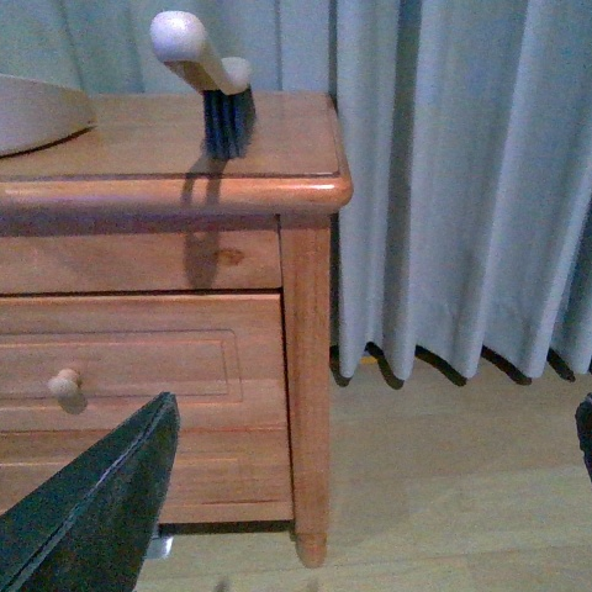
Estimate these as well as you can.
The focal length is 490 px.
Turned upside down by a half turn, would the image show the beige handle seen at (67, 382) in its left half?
No.
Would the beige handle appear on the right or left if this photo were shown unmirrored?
Left.
